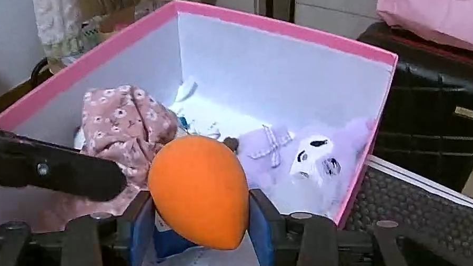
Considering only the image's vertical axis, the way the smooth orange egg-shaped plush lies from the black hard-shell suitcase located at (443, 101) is down.
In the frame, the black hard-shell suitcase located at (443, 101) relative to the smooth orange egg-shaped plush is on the right.
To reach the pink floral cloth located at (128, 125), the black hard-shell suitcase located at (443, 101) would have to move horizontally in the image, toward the left.
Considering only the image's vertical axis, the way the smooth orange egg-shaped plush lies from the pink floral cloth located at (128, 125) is down.
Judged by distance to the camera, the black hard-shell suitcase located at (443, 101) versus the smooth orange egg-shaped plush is farther.
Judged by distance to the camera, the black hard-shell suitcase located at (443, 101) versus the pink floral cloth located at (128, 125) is farther.
